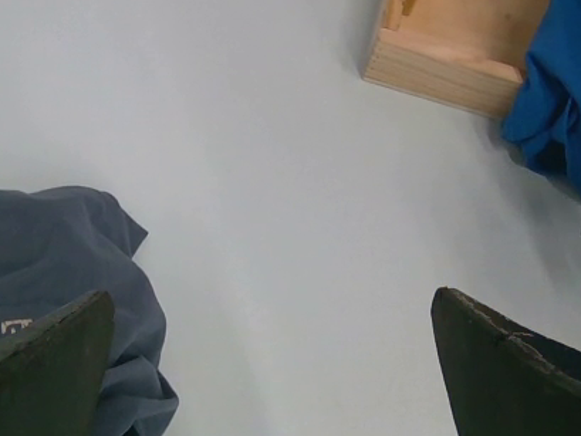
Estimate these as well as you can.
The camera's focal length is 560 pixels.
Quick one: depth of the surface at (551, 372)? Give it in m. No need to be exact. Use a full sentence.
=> The range from the camera to the surface at (551, 372) is 0.09 metres.
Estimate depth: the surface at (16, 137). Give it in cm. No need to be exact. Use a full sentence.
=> The surface at (16, 137) has a depth from the camera of 44 centimetres.
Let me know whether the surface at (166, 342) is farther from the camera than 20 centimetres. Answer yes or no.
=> yes
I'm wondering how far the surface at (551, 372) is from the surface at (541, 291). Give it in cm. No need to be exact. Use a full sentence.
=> A straight line from the surface at (541, 291) to the surface at (551, 372) would be 41 centimetres long.
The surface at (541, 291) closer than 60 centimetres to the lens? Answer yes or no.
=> yes
